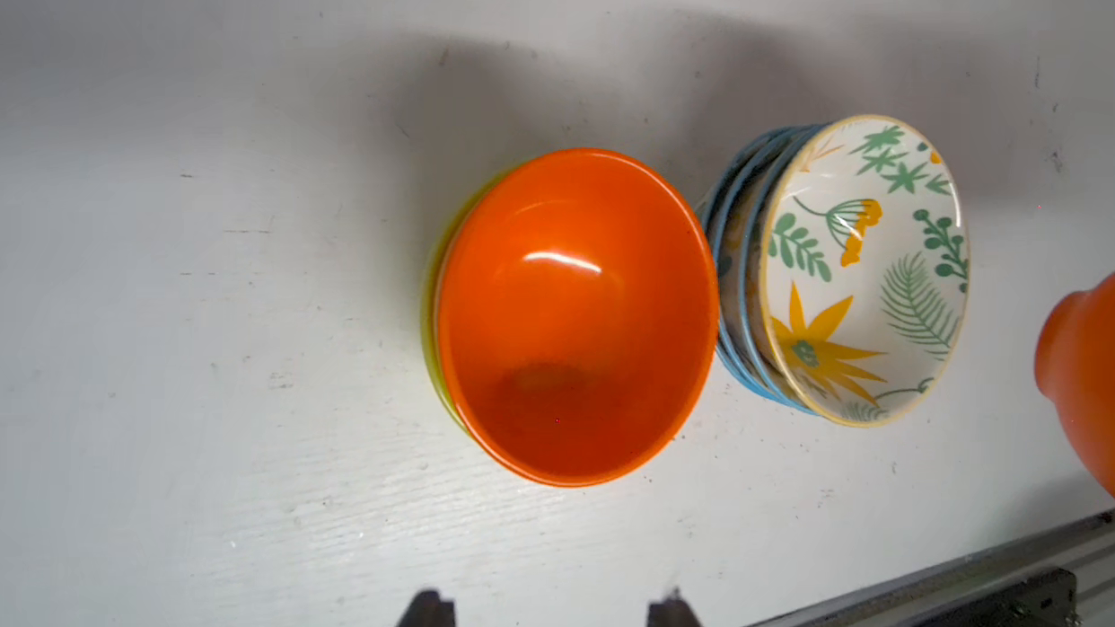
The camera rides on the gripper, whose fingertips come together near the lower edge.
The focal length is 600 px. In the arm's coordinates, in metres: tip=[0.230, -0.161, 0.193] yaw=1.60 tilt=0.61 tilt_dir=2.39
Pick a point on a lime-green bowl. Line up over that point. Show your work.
Lime-green bowl: pixel (431, 312)
Spot straight below the gripper: (372, 388)
Offset right in the image ≈ 0.010 m
Offset up in the image ≈ 0.036 m
Image right, in the arm's axes = (cos(yaw), sin(yaw)) = (cos(1.60), sin(1.60)) = (-0.029, 1.000)
Image up, in the arm's axes = (-sin(yaw), cos(yaw)) = (-1.000, -0.029)
Move = offset right × image right + offset up × image up = 0.010 × (-0.029, 1.000) + 0.036 × (-1.000, -0.029) = (-0.036, 0.009) m
New position = tip + move = (0.230, -0.161) + (-0.036, 0.009) = (0.194, -0.152) m
Distance to move = √((-0.036)² + 0.009²) = 0.037 m
Lined up already (within 0.02 m)? 0.037 ≥ 0.02, so no
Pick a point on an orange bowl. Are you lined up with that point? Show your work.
Orange bowl: pixel (573, 312)
Spot straight below the gripper: (372, 388)
Offset right in the image ≈ 0.080 m
Offset up in the image ≈ 0.031 m
Image right, in the arm's axes = (cos(yaw), sin(yaw)) = (cos(1.60), sin(1.60)) = (-0.029, 1.000)
Image up, in the arm's axes = (-sin(yaw), cos(yaw)) = (-1.000, -0.029)
Move = offset right × image right + offset up × image up = 0.080 × (-0.029, 1.000) + 0.031 × (-1.000, -0.029) = (-0.033, 0.079) m
New position = tip + move = (0.230, -0.161) + (-0.033, 0.079) = (0.197, -0.082) m
Distance to move = √((-0.033)² + 0.079²) = 0.086 m
Lined up (within 0.02 m)? 0.086 ≥ 0.02, so no
